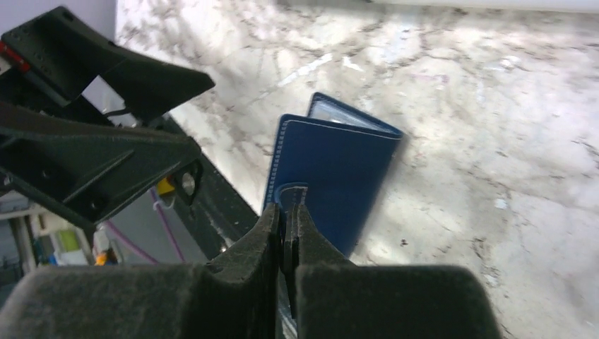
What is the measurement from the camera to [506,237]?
166 millimetres

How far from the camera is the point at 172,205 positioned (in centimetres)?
46.2

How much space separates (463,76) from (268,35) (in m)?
0.171

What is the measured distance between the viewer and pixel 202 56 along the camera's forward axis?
1.144 ft

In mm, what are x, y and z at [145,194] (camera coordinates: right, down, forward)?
(-270, 40, 527)

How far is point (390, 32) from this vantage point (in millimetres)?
193

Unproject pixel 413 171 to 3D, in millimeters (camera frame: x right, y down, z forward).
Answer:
(72, 0, 197)

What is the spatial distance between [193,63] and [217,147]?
10.7cm

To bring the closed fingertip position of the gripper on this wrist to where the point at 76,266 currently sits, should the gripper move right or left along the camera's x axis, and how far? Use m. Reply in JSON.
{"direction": "left", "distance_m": 0.018}

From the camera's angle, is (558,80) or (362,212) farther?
(362,212)

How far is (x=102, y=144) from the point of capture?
0.167 m

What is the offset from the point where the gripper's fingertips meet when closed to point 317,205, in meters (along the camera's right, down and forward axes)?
(0.017, 0.003, 0.044)

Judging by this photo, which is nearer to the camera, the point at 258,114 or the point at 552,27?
the point at 552,27

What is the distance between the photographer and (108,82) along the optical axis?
0.244 meters

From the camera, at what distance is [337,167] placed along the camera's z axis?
0.185 m

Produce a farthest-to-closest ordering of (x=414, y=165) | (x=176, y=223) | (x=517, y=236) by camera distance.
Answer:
(x=176, y=223), (x=414, y=165), (x=517, y=236)

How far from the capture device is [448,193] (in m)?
0.184

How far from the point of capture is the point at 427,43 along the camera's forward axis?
179 mm

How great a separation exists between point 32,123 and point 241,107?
0.180m

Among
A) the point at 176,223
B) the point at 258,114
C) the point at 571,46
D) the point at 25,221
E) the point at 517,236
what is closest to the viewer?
the point at 571,46

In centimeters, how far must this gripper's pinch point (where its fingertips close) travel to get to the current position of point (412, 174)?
9.3

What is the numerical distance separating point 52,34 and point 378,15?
23.0cm

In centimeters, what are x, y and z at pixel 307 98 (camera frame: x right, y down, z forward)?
(0.5, -5.9, 24.9)

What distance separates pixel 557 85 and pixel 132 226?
65.8 centimetres

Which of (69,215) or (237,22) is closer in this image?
(69,215)

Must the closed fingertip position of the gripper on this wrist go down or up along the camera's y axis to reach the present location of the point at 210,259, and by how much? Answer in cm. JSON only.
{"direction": "down", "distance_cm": 9.7}

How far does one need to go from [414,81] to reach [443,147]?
0.146 feet
